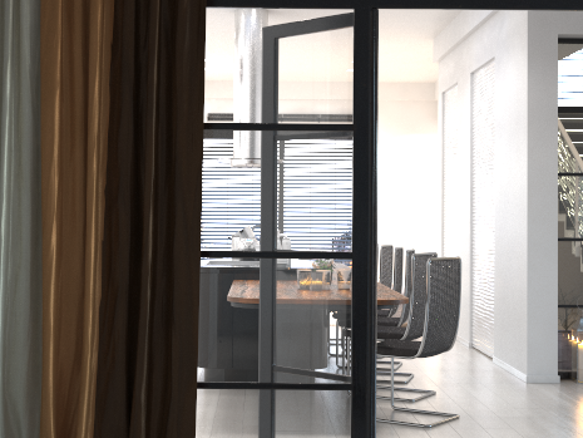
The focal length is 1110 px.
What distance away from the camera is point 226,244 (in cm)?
446

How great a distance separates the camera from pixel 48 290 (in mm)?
4074

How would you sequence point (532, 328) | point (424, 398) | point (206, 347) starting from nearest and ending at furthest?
point (206, 347), point (424, 398), point (532, 328)

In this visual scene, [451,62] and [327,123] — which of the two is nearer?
[327,123]

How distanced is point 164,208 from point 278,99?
0.70 metres

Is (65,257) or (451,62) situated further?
(451,62)

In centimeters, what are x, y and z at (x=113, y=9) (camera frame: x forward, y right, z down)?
(417, -68, -79)

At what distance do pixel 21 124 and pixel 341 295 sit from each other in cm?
142

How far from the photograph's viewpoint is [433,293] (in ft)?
22.3

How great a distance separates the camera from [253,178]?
4.46 metres

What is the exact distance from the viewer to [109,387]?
412 cm

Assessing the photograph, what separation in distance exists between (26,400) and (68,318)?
0.35m

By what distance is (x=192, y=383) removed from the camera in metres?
4.02

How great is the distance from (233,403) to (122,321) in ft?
2.09

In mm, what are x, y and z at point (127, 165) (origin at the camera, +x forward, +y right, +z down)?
(4122, -613, -201)

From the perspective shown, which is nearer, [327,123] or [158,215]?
[158,215]

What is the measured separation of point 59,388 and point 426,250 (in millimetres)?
13304

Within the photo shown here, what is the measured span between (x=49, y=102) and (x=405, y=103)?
13.3 meters

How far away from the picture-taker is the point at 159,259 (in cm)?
412

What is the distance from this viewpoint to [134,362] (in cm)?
415

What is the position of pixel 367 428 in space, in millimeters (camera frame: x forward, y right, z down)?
(4468, 303, 831)

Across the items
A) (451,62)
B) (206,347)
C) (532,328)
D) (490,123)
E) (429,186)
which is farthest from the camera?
(429,186)

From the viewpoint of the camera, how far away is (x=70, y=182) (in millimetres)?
4150
